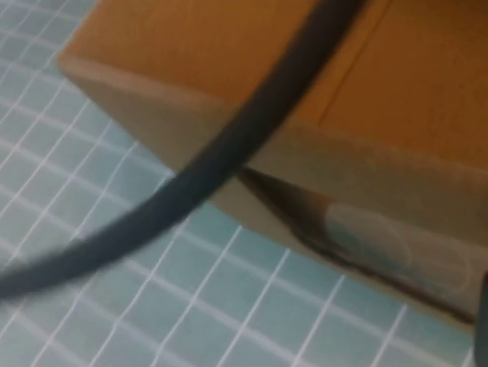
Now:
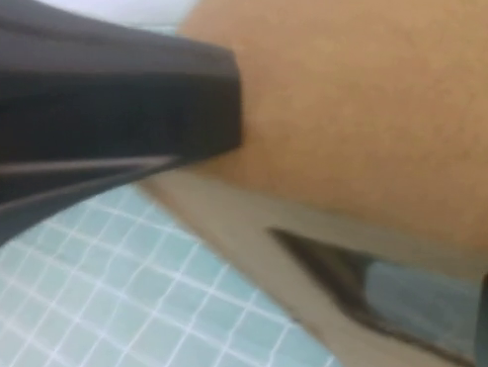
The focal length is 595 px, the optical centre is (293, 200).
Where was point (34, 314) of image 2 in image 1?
[17, 128]
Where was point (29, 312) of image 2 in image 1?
[12, 127]
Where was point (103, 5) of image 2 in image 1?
out of view
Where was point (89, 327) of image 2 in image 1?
[82, 139]
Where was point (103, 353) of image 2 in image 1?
[100, 161]
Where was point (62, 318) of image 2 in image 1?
[51, 131]
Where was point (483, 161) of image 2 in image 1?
out of view
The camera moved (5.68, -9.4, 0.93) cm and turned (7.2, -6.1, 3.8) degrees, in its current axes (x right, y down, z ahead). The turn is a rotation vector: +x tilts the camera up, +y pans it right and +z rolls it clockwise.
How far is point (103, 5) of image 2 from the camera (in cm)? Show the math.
Same point in image 1: out of view, so can't triangulate
Depth ≈ 88.2 cm
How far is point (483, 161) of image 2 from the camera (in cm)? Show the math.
Same point in image 1: out of view, so can't triangulate
Depth ≈ 11.3 cm
